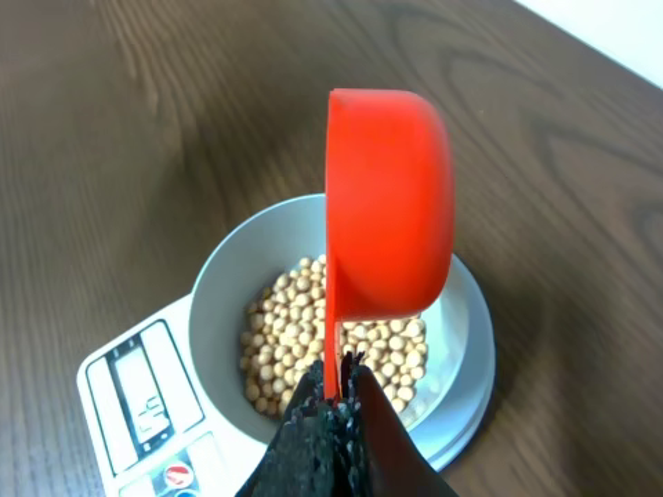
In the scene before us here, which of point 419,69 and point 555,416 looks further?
point 419,69

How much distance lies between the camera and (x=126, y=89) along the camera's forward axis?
416 mm

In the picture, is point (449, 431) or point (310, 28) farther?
point (310, 28)

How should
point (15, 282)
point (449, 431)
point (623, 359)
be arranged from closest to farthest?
point (449, 431)
point (623, 359)
point (15, 282)

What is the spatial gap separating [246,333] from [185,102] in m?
0.26

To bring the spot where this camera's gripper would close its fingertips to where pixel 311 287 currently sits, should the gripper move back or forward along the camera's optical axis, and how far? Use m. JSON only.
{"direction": "forward", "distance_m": 0.140}

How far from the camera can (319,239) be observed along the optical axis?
0.24 meters

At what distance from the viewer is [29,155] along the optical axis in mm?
382

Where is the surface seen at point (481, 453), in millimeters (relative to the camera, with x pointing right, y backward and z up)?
(77, -231, -106)

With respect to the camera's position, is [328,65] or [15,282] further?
[328,65]

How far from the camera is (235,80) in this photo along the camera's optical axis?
1.335 ft

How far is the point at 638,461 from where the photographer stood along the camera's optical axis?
223 mm

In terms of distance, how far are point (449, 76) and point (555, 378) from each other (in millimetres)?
259

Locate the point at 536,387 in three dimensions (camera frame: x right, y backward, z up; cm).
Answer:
(11.2, -24.6, -7.6)

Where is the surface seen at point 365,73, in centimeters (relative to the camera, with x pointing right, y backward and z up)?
(3.0, -39.5, 15.4)

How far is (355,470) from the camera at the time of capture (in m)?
0.06

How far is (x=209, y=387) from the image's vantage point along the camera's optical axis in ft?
0.58

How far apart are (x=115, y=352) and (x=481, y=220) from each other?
24.6 centimetres

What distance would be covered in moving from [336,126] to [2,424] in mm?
287

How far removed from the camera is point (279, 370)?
212 millimetres

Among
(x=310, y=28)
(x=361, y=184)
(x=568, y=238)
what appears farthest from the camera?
(x=310, y=28)

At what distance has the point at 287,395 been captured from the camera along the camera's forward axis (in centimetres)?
20.5

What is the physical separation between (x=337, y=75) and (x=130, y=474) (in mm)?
337

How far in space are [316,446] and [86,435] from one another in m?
0.24

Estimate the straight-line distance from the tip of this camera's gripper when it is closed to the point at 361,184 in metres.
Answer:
0.05

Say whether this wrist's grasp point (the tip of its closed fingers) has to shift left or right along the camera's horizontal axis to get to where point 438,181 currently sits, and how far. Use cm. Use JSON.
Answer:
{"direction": "right", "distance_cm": 2.5}

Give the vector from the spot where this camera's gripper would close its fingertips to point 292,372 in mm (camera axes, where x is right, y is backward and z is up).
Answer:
(-17, -115, -24)
